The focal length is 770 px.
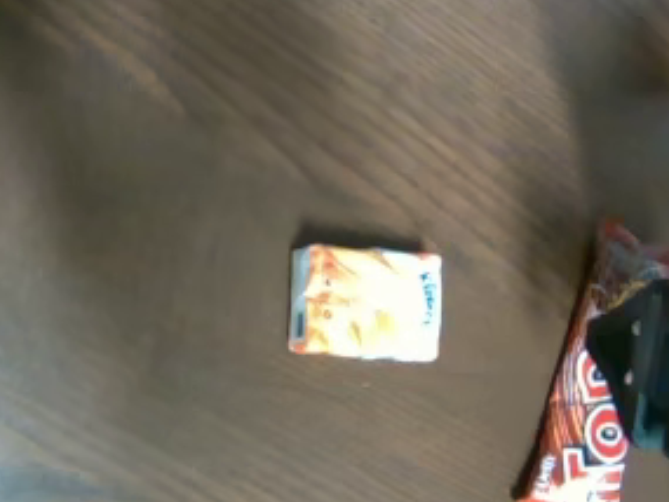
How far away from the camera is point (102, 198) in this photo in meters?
0.361

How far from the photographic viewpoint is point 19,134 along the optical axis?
0.348m

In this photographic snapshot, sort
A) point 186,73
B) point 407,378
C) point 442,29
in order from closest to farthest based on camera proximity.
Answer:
point 186,73 < point 407,378 < point 442,29

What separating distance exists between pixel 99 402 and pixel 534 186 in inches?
10.92

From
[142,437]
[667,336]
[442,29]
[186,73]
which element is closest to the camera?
[667,336]

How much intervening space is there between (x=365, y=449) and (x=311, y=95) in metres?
0.190

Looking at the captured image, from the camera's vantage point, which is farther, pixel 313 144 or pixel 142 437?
pixel 313 144

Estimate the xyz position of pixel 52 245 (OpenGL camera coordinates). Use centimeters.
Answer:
(-13.4, 0.3, -34.7)

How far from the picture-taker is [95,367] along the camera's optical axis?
0.348 m

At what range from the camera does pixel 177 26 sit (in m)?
0.391

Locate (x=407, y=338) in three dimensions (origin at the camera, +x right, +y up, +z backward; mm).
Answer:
(34, -43, -383)

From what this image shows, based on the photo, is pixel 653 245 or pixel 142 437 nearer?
pixel 142 437

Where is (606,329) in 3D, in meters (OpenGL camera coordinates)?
(0.120, -0.036, -0.368)

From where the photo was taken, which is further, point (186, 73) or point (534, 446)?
point (534, 446)

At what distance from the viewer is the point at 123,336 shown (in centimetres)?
35.6

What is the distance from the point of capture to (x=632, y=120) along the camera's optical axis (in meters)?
0.509

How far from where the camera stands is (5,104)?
13.67 inches

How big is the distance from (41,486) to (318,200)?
7.90 inches

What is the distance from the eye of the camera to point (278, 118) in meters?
0.407

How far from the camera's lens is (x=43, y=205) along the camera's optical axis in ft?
1.142

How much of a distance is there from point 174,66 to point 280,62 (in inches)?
2.30

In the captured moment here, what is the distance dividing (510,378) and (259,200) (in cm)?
17.4

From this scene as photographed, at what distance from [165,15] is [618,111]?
28.4 centimetres
